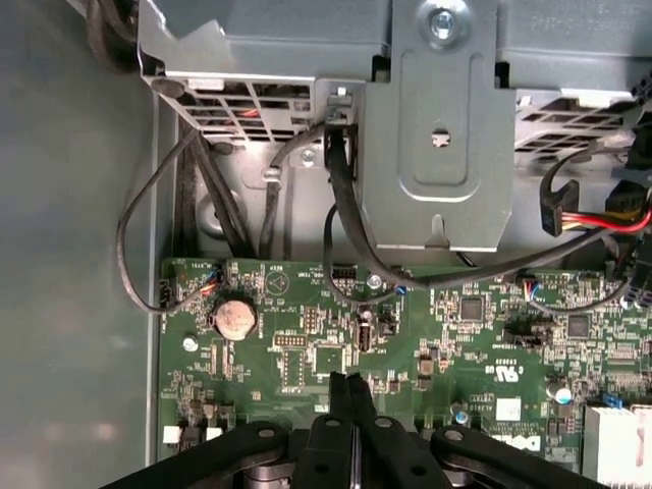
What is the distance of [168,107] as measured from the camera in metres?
0.21

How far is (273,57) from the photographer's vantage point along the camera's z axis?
130 mm

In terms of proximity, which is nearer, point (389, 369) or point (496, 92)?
point (496, 92)

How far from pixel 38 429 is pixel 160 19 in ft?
0.44

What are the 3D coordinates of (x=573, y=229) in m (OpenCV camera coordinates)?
(0.122, -0.011, 0.196)

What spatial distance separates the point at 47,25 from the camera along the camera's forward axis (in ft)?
0.40

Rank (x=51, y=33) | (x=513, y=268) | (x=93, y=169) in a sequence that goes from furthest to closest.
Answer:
(x=513, y=268)
(x=93, y=169)
(x=51, y=33)

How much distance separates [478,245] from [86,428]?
15.7 centimetres

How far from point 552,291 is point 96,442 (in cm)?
22.6

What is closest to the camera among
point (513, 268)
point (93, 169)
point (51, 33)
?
point (51, 33)

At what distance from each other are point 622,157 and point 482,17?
129 mm

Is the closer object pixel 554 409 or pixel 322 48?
pixel 322 48

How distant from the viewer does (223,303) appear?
20.5 cm

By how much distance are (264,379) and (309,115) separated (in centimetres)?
13.4

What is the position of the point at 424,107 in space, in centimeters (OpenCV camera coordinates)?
(3.2, -4.6, 12.9)

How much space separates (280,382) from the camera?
0.697 ft

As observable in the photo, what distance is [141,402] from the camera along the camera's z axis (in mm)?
198

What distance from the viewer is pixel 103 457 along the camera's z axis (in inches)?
6.43

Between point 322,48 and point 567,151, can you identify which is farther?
point 567,151

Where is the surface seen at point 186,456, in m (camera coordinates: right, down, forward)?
(-0.032, 0.048, 0.094)

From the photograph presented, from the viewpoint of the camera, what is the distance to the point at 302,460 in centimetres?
9.2

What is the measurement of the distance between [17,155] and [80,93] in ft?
0.13

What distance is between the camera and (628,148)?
190 millimetres
